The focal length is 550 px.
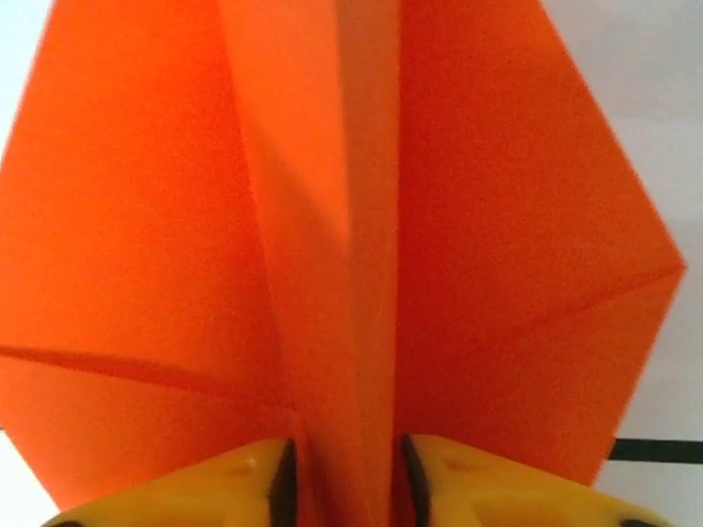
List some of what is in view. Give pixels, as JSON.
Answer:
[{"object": "paper plane", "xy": [337, 200]}]

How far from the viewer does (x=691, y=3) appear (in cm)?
10.0

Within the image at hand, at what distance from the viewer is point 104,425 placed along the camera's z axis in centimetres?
9.1

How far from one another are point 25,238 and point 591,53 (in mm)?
104

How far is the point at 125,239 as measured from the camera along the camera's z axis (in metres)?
0.090

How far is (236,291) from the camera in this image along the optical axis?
0.301 ft

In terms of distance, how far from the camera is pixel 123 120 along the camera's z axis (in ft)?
0.298

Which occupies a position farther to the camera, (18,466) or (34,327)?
(18,466)

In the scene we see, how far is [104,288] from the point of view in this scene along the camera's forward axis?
9.0 centimetres

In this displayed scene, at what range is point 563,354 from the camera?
0.097 meters

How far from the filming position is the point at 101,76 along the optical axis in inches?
3.59

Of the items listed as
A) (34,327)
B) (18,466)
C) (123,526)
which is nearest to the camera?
(123,526)

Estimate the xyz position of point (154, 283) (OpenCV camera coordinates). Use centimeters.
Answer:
(-3.3, 0.3, 9.1)

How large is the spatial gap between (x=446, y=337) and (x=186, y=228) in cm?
4.7

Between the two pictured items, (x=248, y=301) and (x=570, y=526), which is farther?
(x=248, y=301)

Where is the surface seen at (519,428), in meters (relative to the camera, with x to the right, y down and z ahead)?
(0.029, 0.029, 0.097)

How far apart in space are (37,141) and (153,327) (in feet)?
0.121
